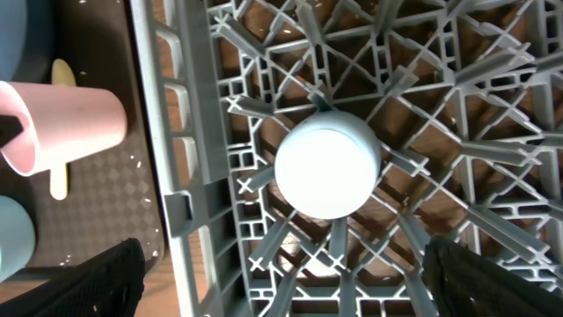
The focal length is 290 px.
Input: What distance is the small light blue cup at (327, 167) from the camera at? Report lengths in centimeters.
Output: 15.6 cm
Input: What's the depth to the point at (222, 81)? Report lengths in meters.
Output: 0.266 m
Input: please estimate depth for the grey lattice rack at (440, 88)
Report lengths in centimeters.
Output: 22.9 cm
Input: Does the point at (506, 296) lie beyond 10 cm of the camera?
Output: No
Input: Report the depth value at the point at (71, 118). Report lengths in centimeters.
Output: 23.5 cm
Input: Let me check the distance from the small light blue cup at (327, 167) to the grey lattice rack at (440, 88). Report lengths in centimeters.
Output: 14.1 cm
